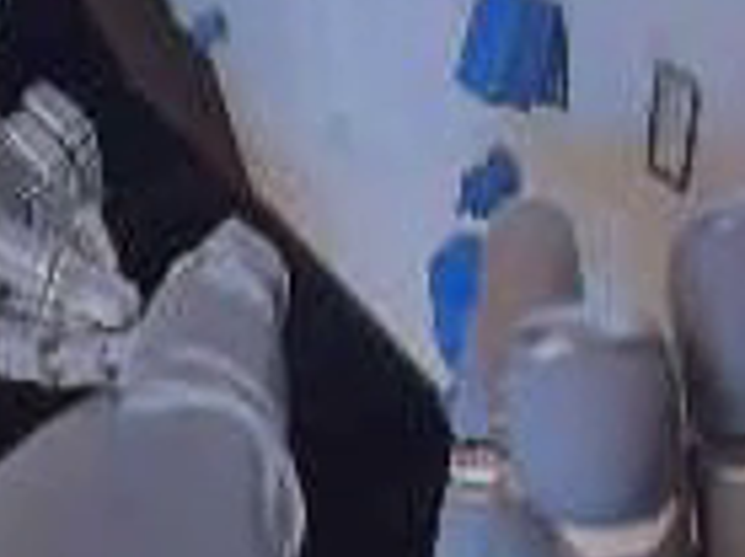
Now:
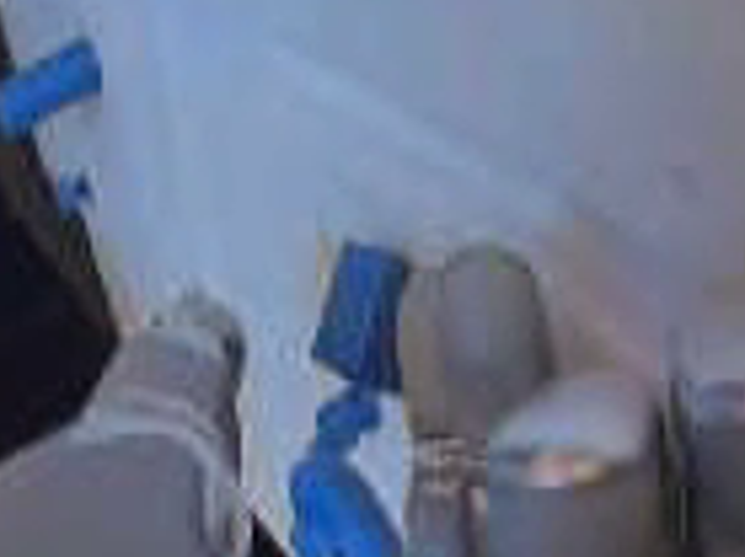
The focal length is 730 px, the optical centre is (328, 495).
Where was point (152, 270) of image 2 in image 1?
[289, 76]
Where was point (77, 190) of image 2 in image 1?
[208, 25]
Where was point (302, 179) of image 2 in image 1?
out of view
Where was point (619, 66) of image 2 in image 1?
out of view
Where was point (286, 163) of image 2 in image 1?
out of view
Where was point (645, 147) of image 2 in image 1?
out of view
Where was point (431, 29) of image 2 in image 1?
out of view
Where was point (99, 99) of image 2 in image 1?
out of view
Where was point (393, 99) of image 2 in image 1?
out of view
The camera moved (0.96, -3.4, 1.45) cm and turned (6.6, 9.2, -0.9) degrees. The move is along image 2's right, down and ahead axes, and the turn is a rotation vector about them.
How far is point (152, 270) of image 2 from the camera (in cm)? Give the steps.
Match in image 1: (289, 76)
Lens distortion: too large to triangulate
Depth ≈ 28.8 cm
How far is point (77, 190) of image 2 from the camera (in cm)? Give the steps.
Match in image 1: (208, 25)
Lens distortion: too large to triangulate
Depth ≈ 28.6 cm
